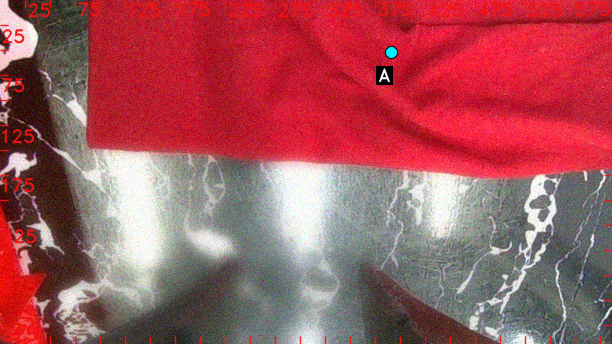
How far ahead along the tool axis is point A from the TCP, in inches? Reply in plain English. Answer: Along the gripper's pointing direction, point A lies ahead of the fingertips by 5 inches.
